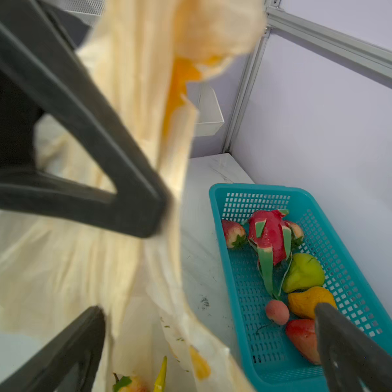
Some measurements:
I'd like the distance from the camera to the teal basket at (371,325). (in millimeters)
Somewhere near 358 millimeters.
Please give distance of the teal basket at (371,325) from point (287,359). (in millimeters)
Close to 149 millimeters.
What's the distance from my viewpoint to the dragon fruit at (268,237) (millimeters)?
That's 450 millimeters.
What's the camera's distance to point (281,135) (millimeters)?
Estimated at 600 millimeters.
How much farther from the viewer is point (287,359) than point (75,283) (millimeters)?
Approximately 282 millimeters.
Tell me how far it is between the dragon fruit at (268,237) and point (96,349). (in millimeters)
Best guess: 409 millimeters.
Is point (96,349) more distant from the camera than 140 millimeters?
No.
